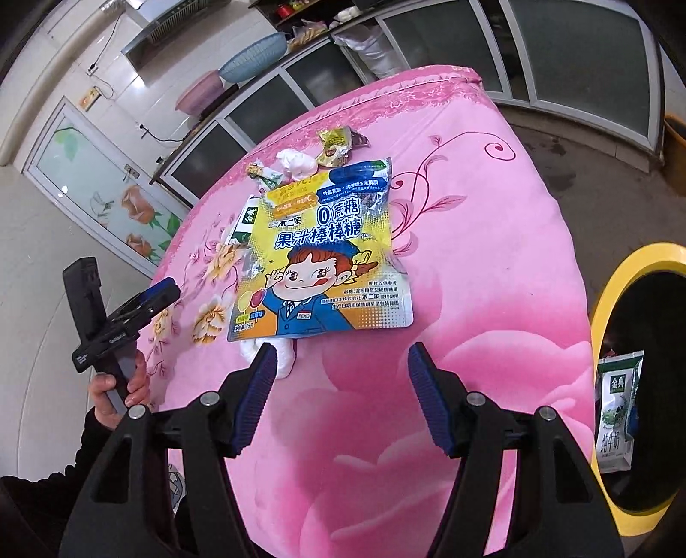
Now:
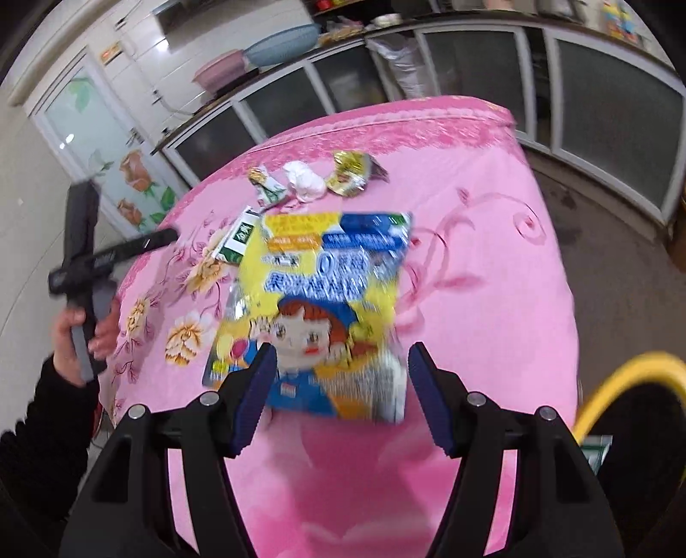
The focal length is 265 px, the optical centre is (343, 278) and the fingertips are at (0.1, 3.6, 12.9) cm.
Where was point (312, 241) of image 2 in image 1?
[310, 200]
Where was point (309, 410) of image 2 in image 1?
[325, 328]
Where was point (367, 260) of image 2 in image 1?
[359, 203]
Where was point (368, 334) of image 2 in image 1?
[369, 257]
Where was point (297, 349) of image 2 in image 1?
[308, 284]
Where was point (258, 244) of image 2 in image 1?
[264, 216]
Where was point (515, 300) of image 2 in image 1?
[496, 207]
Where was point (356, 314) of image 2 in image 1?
[356, 247]
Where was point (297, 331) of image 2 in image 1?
[307, 272]
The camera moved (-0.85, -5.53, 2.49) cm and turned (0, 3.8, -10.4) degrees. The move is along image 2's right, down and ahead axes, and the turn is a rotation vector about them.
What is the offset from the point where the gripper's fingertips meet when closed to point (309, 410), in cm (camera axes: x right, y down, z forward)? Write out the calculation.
In image 1: (325, 328)
Lens distortion: too large to triangulate
Estimated depth ≈ 16.0 cm
Right of the camera ≈ -2.3 cm
Down from the camera ≈ 8.8 cm
From the fingertips = (right, down, depth) - fingertips = (-2.3, 8.8, 16.0) - (0.1, 3.6, 12.9) = (-2.4, 5.2, 3.1) cm
Between the fingers? no
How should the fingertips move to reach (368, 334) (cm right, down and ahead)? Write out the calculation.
In image 1: (369, 257)
Lens distortion: small
With the camera's turn undone = (369, 257) rotated by (0, -3.8, 10.4) degrees = (355, 261)
Parallax in y = 261 - 334 = -73 px
Pixels from centre = 261 - 278 = -17 px
Depth = (focal length * move down - pixels from centre * move ahead) / parallax = (265 * (-5.53) - (-17) * 2.49) / (-73) = (-1465.45 - (-42.33)) / (-73) = -1423.12 / (-73) = 19.5 cm
Right of the camera = (x - centre x) * depth / focal length = (368 - 343) * 19.5 / 265 = 1.8 cm
Down from the camera = (y - centre y) * depth / focal length = (334 - 278) * 19.5 / 265 = 4.1 cm
From the fingertips = (right, down, depth) - fingertips = (1.8, 4.1, 19.5) - (0.1, 3.6, 12.9) = (1.7, 0.5, 6.6) cm
Between the fingers? no
